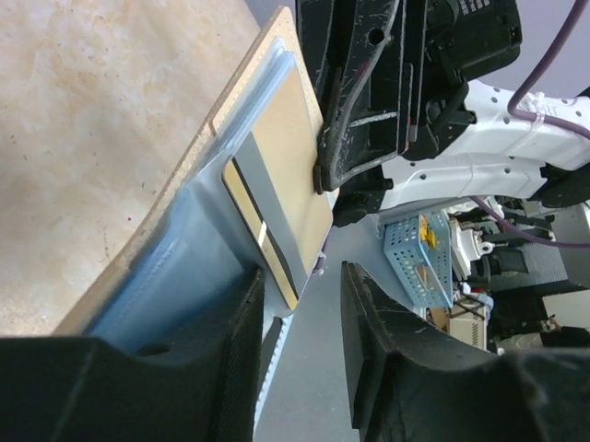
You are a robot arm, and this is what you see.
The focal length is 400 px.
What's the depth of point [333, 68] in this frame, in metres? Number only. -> 0.194
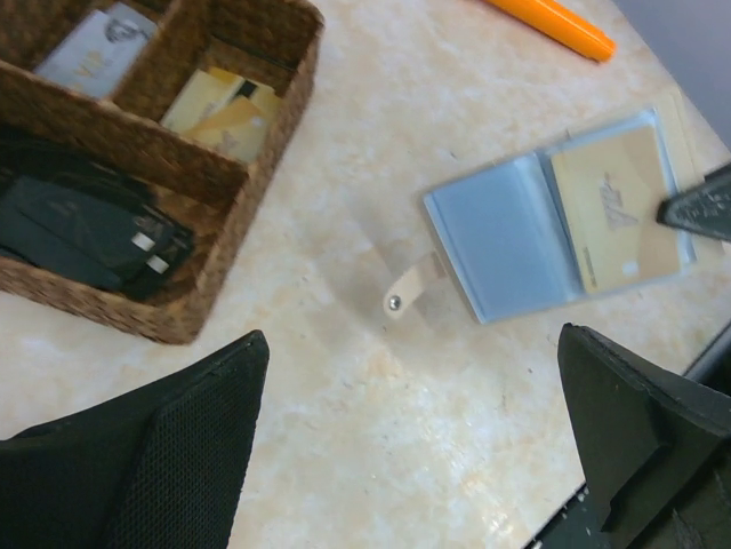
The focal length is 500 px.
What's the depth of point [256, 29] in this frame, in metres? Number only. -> 0.421
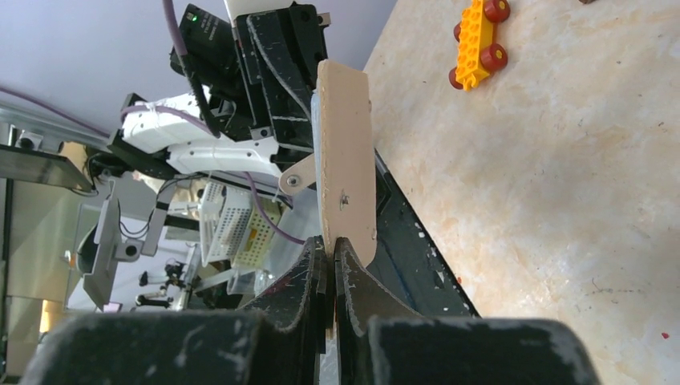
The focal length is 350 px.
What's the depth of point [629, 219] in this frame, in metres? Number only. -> 0.228
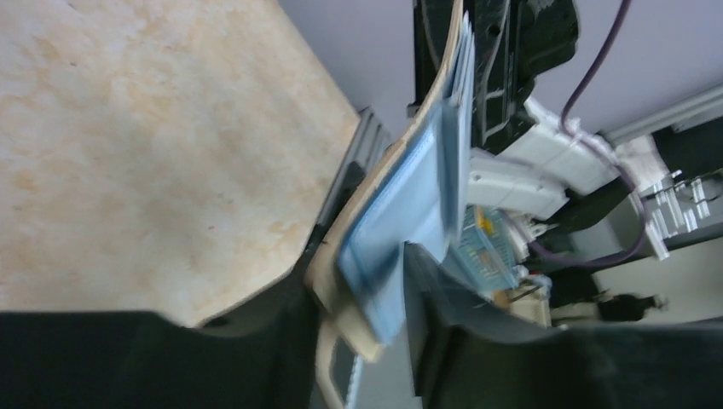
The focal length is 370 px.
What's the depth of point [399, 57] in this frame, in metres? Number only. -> 0.705
